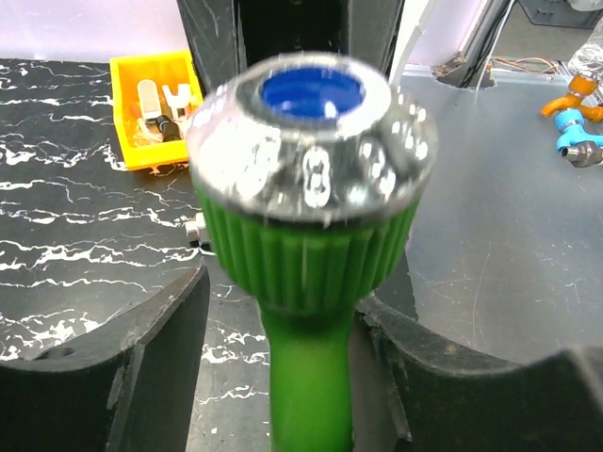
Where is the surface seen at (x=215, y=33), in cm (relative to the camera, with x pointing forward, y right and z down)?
(11.8, -2.5, -5.7)

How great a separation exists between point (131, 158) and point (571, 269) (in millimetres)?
603

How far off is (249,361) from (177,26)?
580mm

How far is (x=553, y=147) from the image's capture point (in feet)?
2.29

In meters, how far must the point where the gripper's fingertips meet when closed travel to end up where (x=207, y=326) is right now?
0.33

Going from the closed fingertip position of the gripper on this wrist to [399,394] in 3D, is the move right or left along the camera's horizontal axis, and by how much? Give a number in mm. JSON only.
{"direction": "right", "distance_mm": 29}

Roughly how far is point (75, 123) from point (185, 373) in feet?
2.04

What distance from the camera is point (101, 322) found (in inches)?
17.19

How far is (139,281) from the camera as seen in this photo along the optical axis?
0.47 m

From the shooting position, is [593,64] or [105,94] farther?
[593,64]

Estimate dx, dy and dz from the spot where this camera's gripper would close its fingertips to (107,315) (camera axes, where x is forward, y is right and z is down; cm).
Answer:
(29.4, -20.5, 8.2)

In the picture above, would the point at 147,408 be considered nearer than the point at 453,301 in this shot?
Yes

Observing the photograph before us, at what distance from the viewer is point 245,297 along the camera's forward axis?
47.8 centimetres

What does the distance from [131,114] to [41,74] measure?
23.7cm

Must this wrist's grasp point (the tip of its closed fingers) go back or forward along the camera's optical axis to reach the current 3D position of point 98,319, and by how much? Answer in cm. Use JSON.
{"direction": "forward", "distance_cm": 28.9}

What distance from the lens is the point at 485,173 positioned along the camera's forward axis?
0.65 m

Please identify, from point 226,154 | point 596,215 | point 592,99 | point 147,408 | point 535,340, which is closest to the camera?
point 226,154

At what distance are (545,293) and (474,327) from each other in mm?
117

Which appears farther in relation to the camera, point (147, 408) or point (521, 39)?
point (521, 39)

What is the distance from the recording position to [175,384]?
98 millimetres

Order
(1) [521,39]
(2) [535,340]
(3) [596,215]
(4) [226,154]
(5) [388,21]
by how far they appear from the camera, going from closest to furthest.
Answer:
(4) [226,154], (5) [388,21], (2) [535,340], (3) [596,215], (1) [521,39]

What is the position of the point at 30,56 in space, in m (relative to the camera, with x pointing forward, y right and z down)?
(0.694, -0.488, -0.307)

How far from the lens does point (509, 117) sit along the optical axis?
73.3cm

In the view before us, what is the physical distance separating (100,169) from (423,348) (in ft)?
1.91

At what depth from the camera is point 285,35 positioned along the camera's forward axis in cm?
15.5

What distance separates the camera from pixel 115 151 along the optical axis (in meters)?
0.58

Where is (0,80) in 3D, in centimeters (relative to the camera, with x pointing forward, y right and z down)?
(64.4, -50.6, -24.5)
